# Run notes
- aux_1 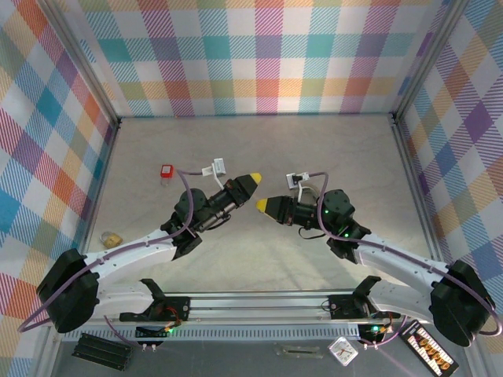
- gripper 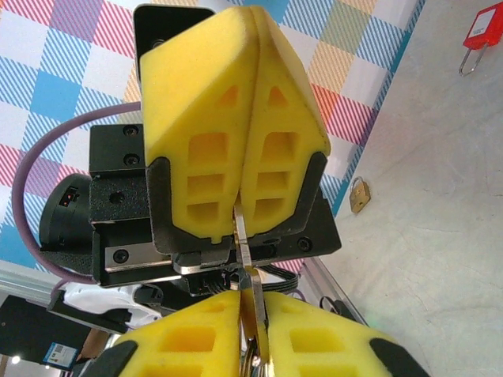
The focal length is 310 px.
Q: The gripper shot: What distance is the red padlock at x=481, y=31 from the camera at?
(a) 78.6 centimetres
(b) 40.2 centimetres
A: (b) 40.2 centimetres
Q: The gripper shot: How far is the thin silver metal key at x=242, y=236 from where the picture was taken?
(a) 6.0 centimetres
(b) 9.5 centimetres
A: (b) 9.5 centimetres
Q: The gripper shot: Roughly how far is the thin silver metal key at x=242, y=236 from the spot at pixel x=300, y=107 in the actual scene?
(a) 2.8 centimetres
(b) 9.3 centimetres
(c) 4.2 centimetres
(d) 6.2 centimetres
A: (c) 4.2 centimetres
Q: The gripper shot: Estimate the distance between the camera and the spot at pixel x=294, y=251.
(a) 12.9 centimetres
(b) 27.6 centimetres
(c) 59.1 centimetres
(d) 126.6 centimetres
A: (a) 12.9 centimetres
